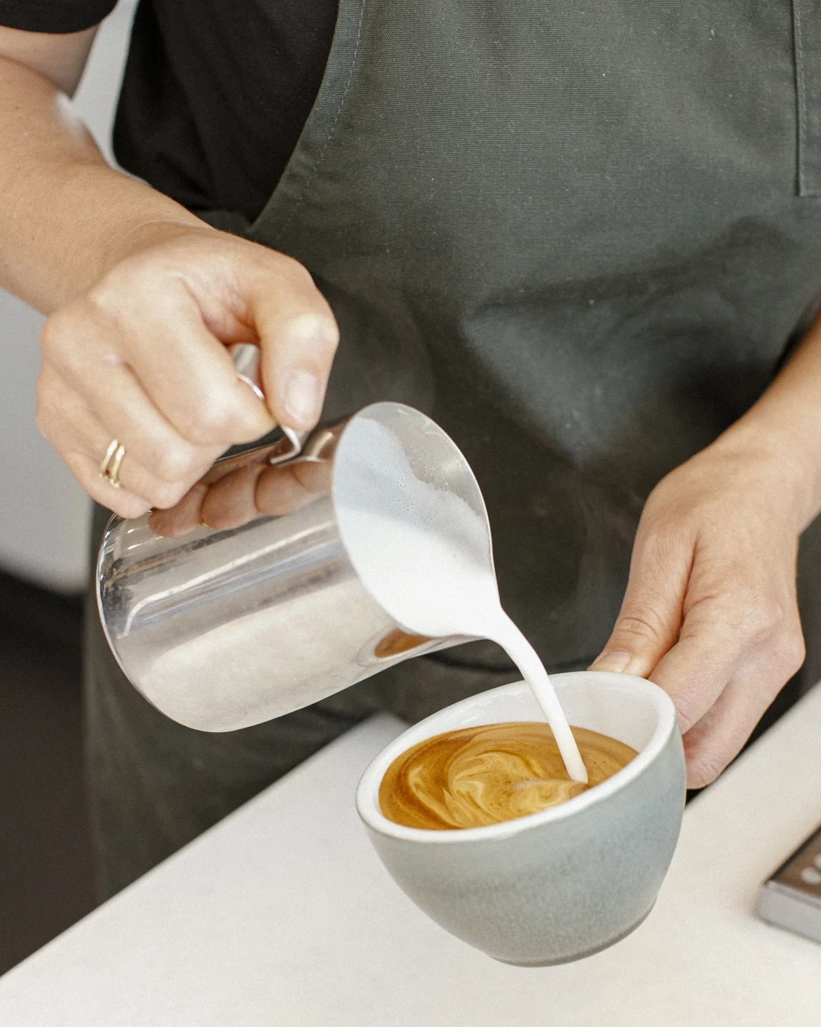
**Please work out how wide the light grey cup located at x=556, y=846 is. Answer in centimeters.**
I'd estimate 8.6 cm.

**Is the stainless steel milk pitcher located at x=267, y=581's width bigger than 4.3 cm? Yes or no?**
Yes.

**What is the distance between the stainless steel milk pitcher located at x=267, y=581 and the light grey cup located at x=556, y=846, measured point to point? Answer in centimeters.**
My estimate is 11.3 cm.

